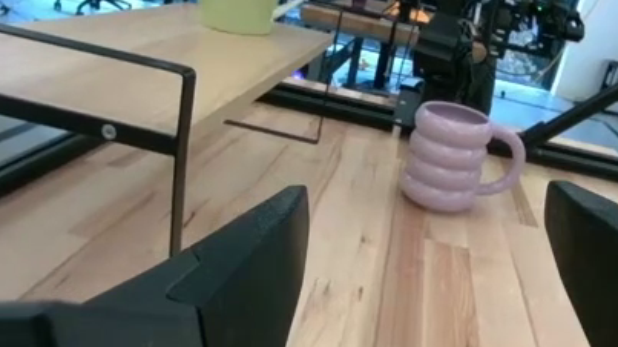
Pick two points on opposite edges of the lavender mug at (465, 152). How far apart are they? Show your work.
Real span ≈ 11.7 cm
Edge pixels: (452, 211), (476, 111)
Span in pixels = sqrt((476 - 452)^2 + (211 - 111)^2) = 103 px
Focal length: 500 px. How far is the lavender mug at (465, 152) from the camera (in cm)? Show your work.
Depth = focal length * real span / span in pixels = 500 * 11.7 / 103 = 56.8 cm
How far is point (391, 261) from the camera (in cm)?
44.3
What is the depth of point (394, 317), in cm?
37.3
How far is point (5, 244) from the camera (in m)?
0.36
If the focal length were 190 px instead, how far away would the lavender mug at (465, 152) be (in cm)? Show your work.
Depth = focal length * real span / span in pixels = 190 * 11.7 / 103 = 21.6 cm
